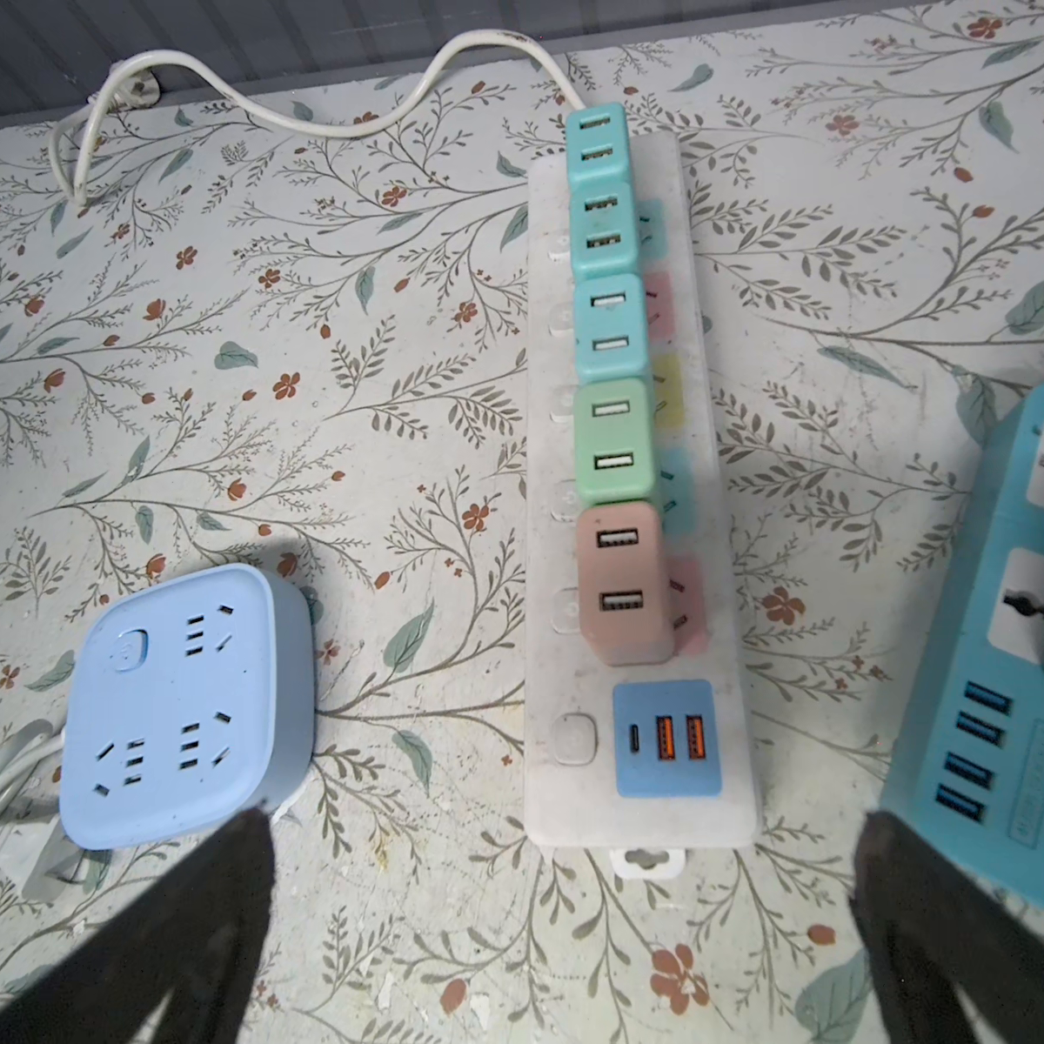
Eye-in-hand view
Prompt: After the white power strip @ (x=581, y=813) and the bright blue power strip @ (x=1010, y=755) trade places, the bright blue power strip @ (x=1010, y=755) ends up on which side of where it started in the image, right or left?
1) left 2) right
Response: 1

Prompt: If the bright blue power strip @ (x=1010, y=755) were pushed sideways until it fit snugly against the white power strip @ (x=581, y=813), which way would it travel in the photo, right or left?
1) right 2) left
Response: 2

